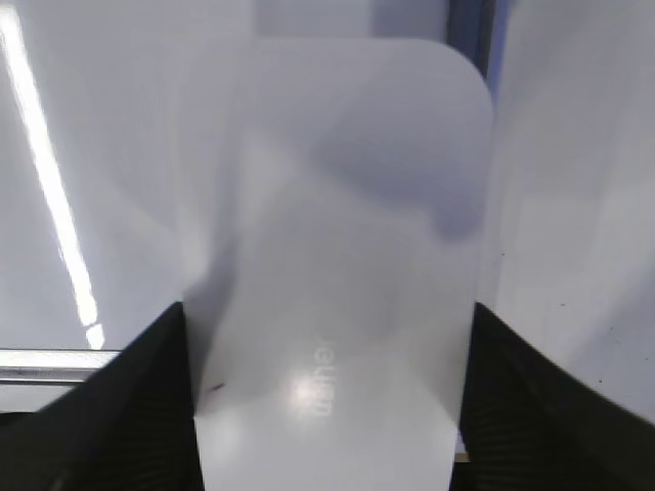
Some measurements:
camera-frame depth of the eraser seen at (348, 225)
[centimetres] Depth: 9.8 centimetres.
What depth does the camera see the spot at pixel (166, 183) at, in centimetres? Roughly 19.5 centimetres from the viewpoint.
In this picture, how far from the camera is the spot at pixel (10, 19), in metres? I'd say 0.168 metres.
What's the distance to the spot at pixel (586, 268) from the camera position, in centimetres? That's 21.0 centimetres.
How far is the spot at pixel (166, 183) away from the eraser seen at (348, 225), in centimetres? approx 11.8 centimetres
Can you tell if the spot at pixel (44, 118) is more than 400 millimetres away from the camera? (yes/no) no
